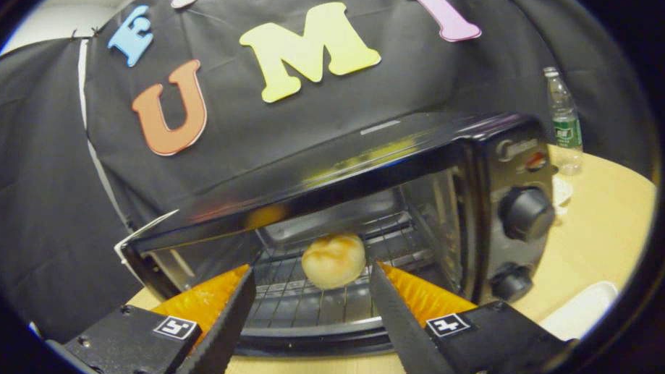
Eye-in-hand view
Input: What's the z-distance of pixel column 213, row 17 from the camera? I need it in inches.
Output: It's roughly 18.9 inches from the lens.
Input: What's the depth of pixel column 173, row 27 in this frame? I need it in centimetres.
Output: Roughly 46.7 centimetres.
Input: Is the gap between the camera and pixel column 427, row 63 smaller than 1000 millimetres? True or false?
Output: True
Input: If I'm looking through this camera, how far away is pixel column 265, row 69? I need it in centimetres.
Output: Roughly 55.8 centimetres from the viewpoint.
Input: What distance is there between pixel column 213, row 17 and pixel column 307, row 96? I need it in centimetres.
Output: My estimate is 49.6 centimetres.
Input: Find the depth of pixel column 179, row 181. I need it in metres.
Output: Roughly 0.640 metres.
